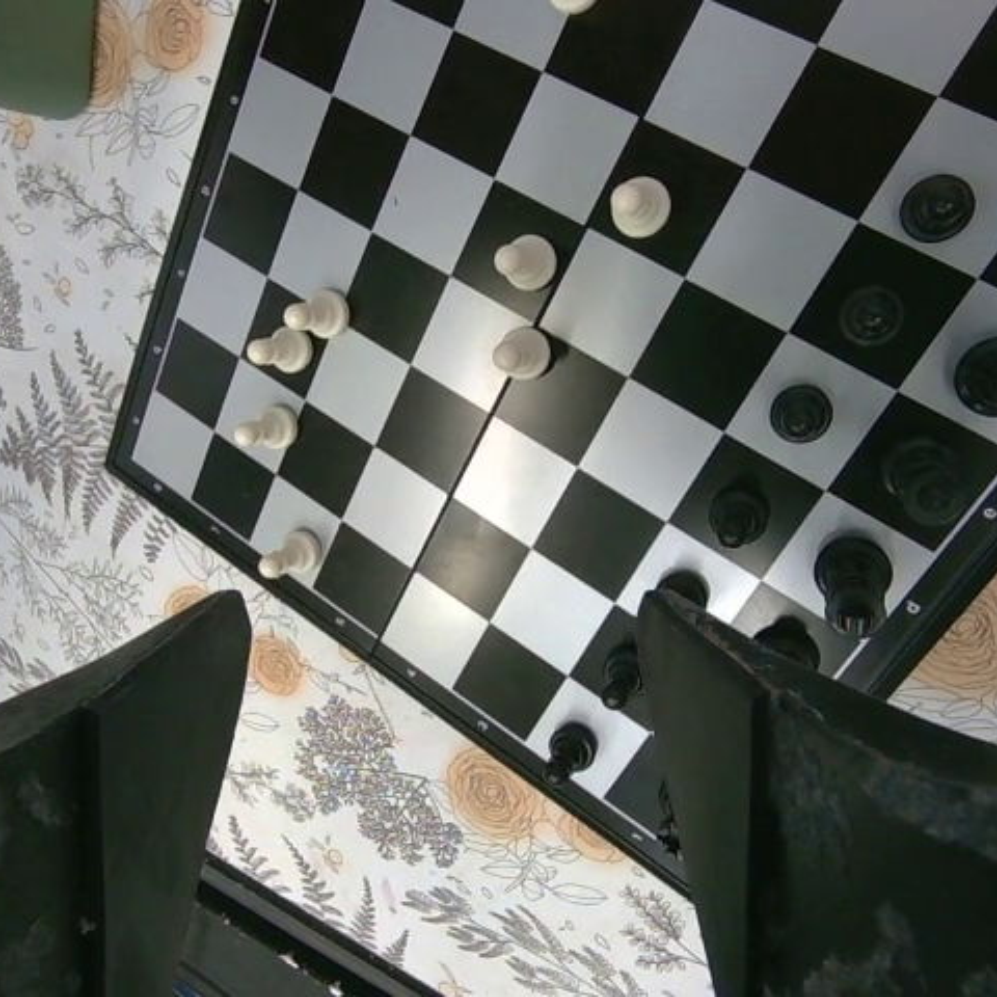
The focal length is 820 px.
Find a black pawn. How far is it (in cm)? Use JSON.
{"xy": [939, 202], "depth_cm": 18.5}
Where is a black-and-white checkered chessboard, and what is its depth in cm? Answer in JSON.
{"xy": [495, 518], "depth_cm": 26.8}
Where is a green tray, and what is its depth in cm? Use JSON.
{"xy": [7, 52], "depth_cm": 28.1}
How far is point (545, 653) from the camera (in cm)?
27.2
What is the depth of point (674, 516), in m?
0.243
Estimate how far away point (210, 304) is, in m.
0.298
